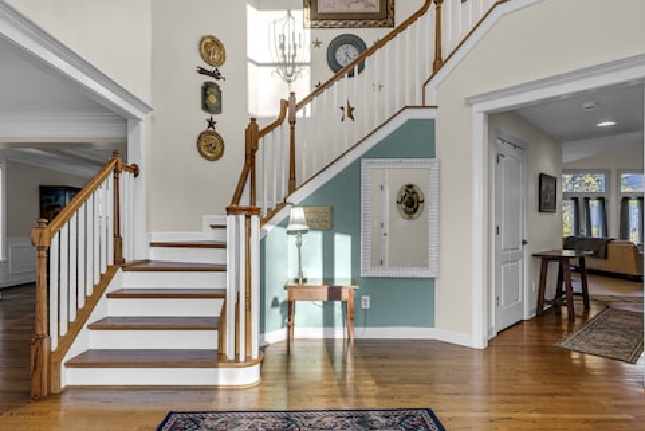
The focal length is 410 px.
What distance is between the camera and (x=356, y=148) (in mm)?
4163

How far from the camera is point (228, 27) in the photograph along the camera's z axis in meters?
5.13

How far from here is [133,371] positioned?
2963mm

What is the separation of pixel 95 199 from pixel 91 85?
91 cm

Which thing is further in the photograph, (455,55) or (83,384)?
(455,55)

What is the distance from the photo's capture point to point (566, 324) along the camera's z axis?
16.0ft

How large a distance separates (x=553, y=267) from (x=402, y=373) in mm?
3779

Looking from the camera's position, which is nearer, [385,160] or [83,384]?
[83,384]

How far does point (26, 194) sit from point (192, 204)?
17.8ft

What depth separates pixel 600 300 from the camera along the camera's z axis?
635 centimetres

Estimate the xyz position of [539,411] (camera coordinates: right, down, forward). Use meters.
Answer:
(1.38, 1.24, 2.68)

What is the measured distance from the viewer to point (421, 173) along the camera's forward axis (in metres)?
4.16

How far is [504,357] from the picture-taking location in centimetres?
369

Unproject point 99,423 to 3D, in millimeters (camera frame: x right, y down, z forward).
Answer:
(-1338, 1246, 2487)

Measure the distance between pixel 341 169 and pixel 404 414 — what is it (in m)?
2.32

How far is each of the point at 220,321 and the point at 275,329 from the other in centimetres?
100

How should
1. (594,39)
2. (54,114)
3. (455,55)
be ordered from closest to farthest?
(594,39) < (455,55) < (54,114)

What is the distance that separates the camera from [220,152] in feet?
16.3

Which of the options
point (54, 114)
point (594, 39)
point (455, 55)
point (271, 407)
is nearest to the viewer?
point (271, 407)

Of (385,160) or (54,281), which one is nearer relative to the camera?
(54,281)

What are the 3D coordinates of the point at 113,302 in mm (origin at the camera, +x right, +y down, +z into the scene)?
(-1737, 721, 3420)

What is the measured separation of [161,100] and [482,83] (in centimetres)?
333

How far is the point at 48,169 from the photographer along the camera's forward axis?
868 cm
